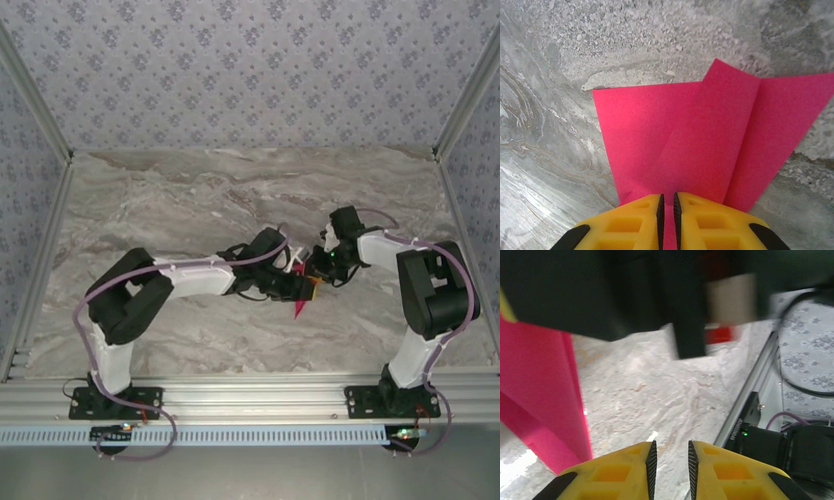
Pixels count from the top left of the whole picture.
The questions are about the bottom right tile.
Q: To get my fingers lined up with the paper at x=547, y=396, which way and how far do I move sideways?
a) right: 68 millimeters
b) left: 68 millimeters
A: b
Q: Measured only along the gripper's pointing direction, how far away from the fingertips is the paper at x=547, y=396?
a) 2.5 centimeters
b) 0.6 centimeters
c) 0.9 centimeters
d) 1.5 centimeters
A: a
